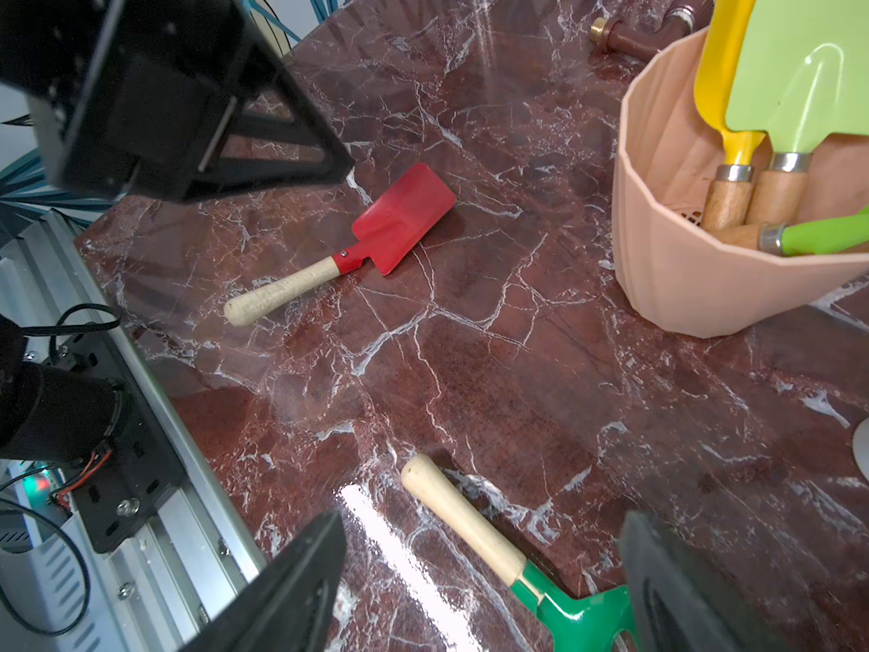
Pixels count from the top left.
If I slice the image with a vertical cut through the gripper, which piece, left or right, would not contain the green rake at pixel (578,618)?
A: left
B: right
A
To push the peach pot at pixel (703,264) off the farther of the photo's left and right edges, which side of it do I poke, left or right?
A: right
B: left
A
